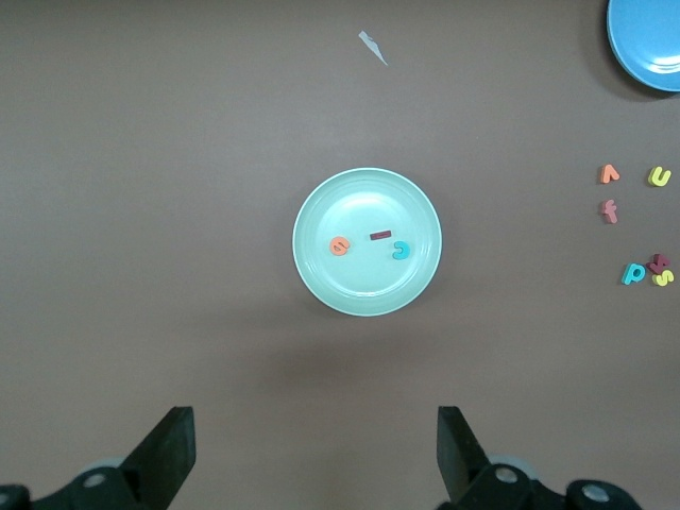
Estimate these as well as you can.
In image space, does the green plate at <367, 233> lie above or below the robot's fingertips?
In the 2D image, the green plate at <367, 233> is above the robot's fingertips.

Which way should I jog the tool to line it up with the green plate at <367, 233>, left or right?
Pretty sure it's right.

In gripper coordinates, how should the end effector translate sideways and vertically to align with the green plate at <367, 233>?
The gripper should go 0.042 metres right and 0.063 metres up.

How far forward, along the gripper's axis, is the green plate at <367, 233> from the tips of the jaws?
Around 0.406 metres forward.

